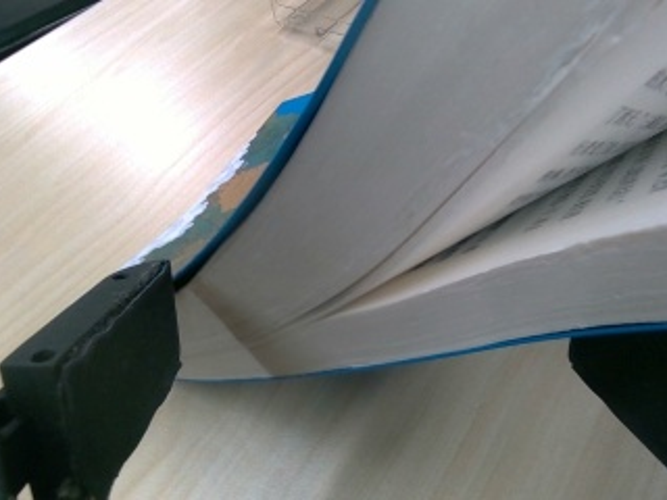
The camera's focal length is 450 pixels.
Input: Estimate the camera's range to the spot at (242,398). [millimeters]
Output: 202
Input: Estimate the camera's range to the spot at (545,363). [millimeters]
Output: 197
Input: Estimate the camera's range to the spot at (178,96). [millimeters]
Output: 325
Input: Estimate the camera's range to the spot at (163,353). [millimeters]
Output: 81
